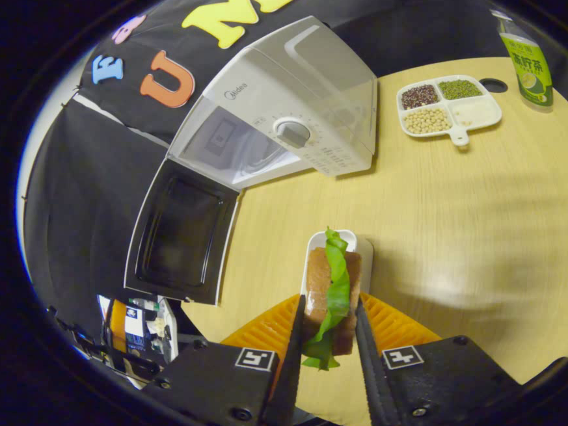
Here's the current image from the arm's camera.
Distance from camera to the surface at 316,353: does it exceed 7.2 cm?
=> yes
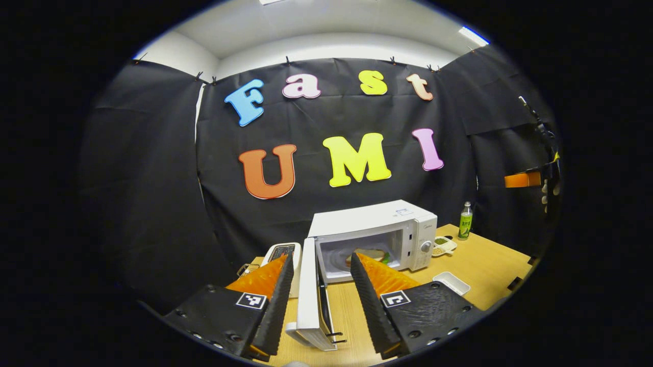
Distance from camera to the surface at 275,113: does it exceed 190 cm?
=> no
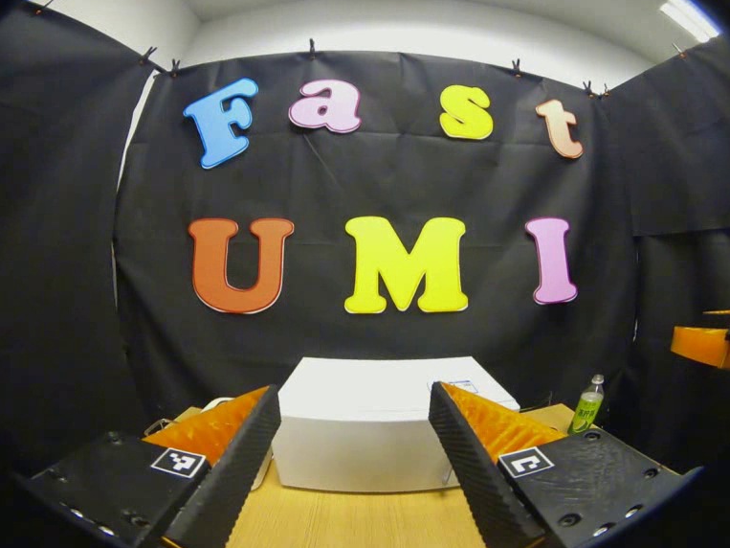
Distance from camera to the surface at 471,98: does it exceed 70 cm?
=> yes
